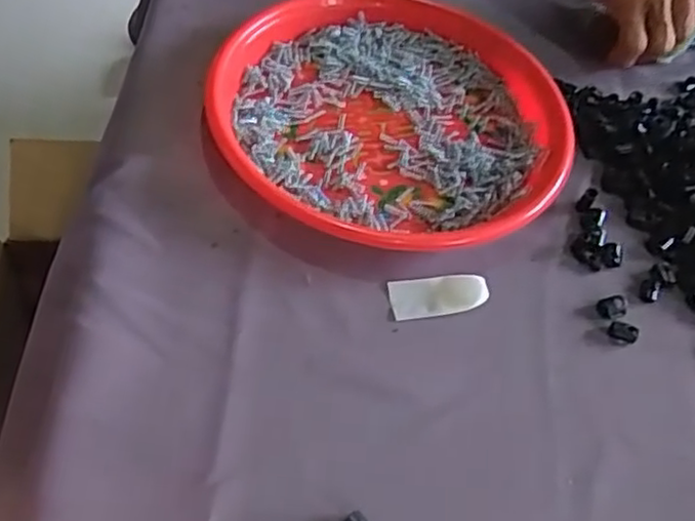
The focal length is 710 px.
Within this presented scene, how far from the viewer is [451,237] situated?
1.378 ft

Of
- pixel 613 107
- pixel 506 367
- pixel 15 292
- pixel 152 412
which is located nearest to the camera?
pixel 152 412

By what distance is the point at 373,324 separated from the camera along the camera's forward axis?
410 millimetres

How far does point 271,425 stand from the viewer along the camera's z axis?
364 millimetres

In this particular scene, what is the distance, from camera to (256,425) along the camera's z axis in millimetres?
363

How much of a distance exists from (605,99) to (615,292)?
167mm

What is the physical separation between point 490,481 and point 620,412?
0.086 metres

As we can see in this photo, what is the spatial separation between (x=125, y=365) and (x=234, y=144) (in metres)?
0.154

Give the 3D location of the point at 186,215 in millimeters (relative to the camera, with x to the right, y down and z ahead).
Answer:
(-98, -27, 423)

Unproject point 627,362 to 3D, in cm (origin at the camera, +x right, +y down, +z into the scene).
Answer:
(15.6, 5.7, 41.8)

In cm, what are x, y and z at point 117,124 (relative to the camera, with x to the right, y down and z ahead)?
(-15.9, -9.4, 47.4)

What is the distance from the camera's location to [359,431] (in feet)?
1.216

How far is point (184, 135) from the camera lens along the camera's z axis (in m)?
0.463

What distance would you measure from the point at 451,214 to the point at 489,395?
0.395ft

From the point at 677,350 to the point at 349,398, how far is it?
0.194 metres

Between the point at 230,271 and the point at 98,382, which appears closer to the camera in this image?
the point at 98,382

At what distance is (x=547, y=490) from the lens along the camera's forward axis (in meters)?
0.365

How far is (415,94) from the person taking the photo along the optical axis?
1.678 feet

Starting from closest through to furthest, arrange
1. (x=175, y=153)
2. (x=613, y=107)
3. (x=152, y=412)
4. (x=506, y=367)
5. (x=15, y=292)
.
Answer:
(x=152, y=412) → (x=506, y=367) → (x=175, y=153) → (x=613, y=107) → (x=15, y=292)

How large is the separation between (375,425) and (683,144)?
0.295 meters

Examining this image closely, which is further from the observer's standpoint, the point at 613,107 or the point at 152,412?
the point at 613,107

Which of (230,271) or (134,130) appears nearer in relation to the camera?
(230,271)

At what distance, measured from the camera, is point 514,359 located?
1.318 feet
